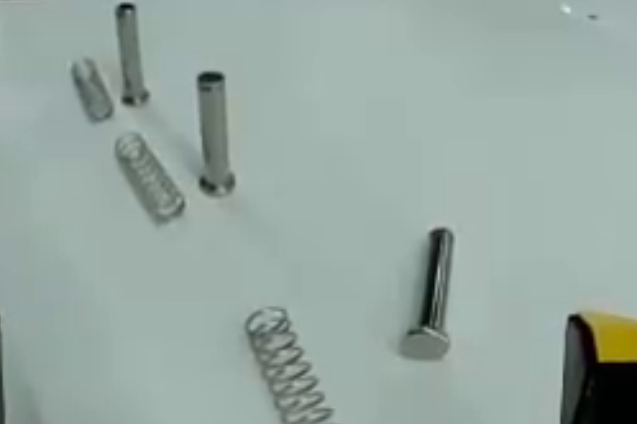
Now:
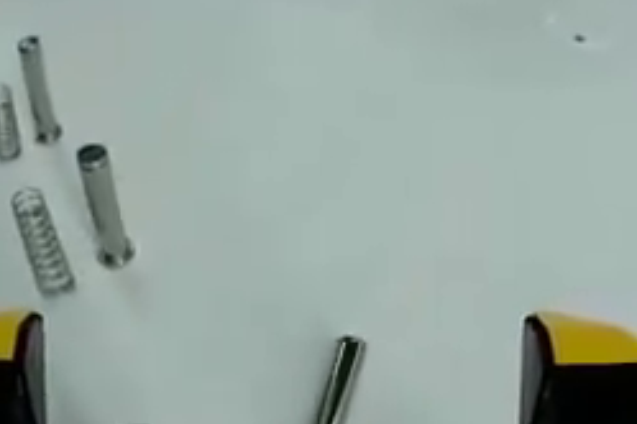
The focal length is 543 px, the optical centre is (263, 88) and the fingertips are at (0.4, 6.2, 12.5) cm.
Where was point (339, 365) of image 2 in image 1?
[436, 250]
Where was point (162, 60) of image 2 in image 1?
[227, 40]
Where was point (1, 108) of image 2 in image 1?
[88, 80]
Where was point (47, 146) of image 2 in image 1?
[136, 107]
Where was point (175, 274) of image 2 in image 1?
[272, 201]
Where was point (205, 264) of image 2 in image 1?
[300, 187]
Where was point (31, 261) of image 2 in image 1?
[139, 196]
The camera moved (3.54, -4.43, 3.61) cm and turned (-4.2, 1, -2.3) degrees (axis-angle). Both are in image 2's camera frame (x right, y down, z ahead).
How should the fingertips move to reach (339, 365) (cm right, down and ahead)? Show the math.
Match in image 1: (436, 250)
Lens distortion: too large to triangulate
Estimated depth ≈ 17.3 cm
Right of the camera ≈ 2.7 cm
Down from the camera ≈ 9.8 cm
From the fingertips = (right, down, depth) − fingertips = (2.7, 9.8, 17.3) − (0.4, 6.2, 12.5) = (2.3, 3.6, 4.8) cm
Is that point where the fingertips would close? no
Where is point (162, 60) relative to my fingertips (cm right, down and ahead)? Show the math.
Match in image 1: (227, 40)
Lens distortion: small
Corrected for the turn = (227, 40) rotated by (4.2, -1, 2.3) degrees = (220, -2)
Disparity in y = -2 − 60 = -62 px
Pixels from centre = -2 − 88 = -90 px
Depth = (focal length × move down − pixels from centre × move ahead) / disparity = (543 × (-4.43) − (-90) × 3.61) / (-62) = (-2405.49 − (-324.9)) / (-62) = -2080.59 / (-62) = 33.6 cm
Right of the camera = (x − centre x) × depth / focal length = (162 − 263) × 33.6 / 543 = -6.2 cm
Down from the camera = (y − centre y) × depth / focal length = (60 − 88) × 33.6 / 543 = -1.7 cm
From the fingertips = (right, down, depth) − fingertips = (-6.2, -1.7, 33.6) − (0.4, 6.2, 12.5) = (-6.6, -7.9, 21.1) cm
Is that point where the fingertips would close? no
